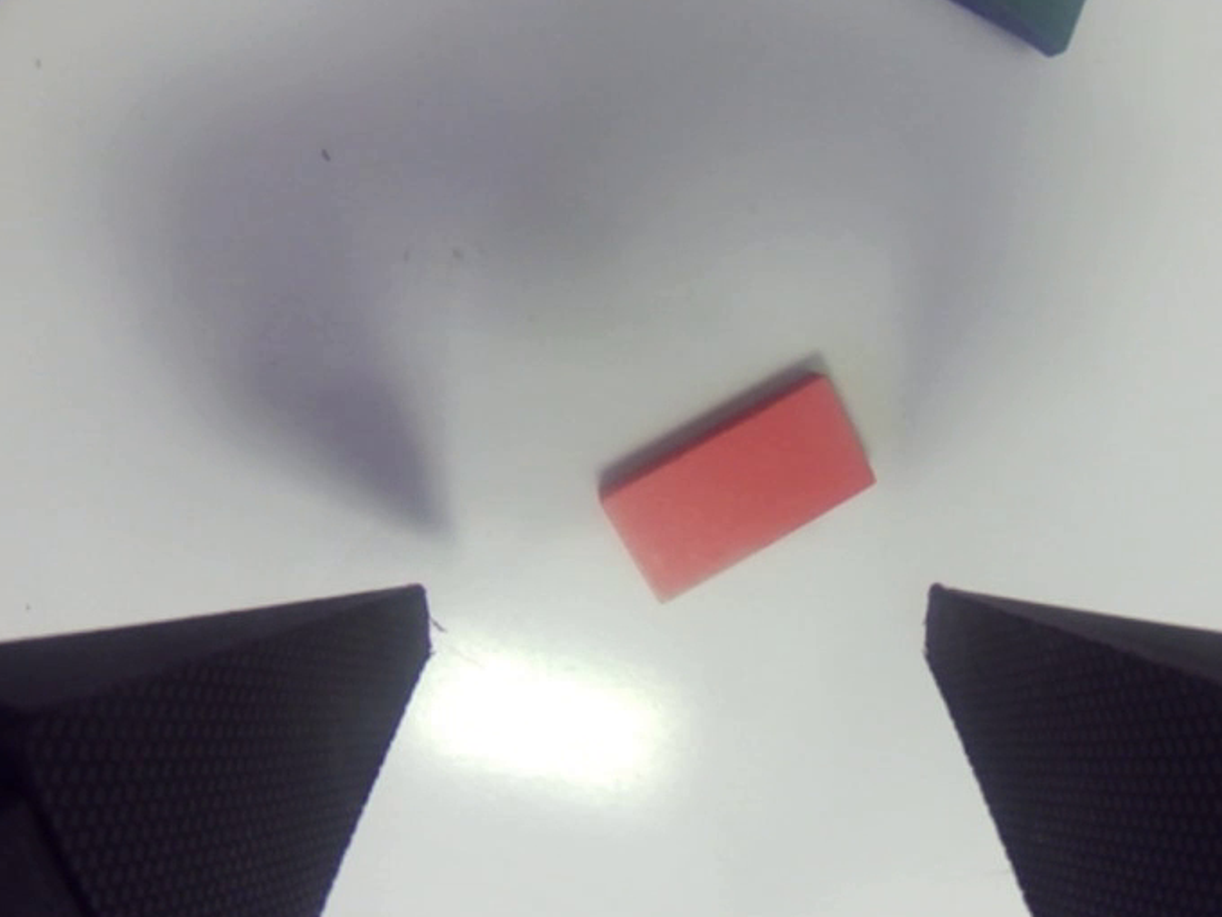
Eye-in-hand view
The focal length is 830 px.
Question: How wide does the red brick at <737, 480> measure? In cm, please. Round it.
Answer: 2 cm

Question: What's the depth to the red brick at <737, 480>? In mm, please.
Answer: 133 mm

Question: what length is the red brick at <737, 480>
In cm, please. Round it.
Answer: 4 cm

